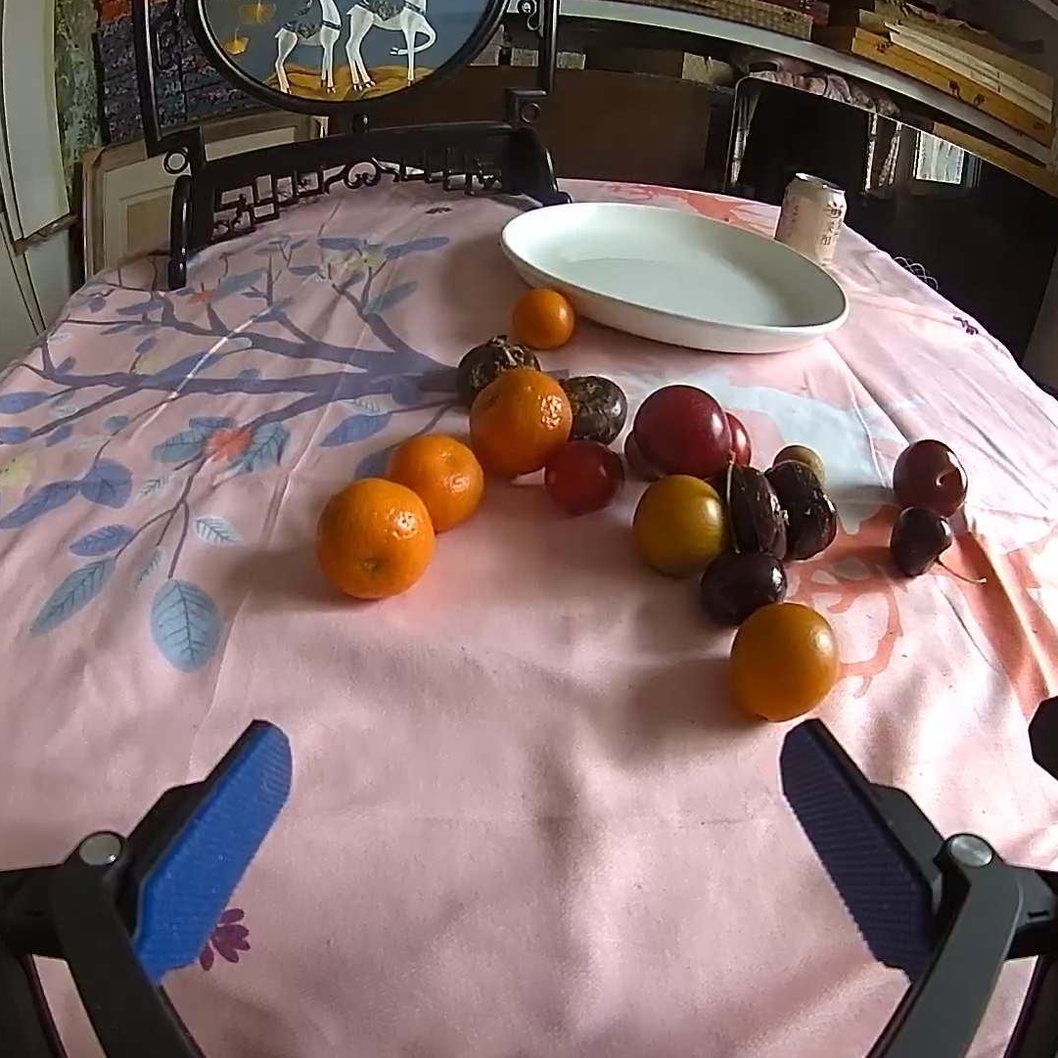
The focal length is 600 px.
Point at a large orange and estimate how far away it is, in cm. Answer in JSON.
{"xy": [373, 529], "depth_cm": 18.7}
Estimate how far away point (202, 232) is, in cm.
45.0
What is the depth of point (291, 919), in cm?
12.9
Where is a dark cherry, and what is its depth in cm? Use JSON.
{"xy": [927, 476], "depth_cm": 23.9}
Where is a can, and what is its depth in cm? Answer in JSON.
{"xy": [813, 210], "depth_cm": 47.3}
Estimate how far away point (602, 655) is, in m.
0.196
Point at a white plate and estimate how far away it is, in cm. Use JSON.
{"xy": [677, 277], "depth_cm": 42.6}
